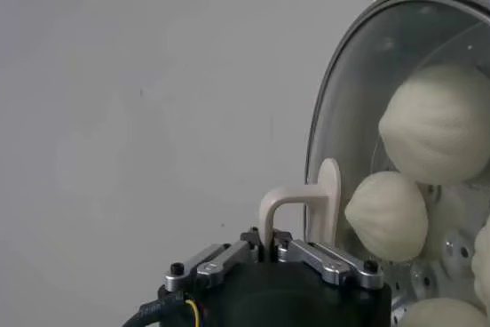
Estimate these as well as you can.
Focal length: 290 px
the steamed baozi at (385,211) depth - 23.3 cm
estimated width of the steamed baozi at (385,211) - 6.1 cm
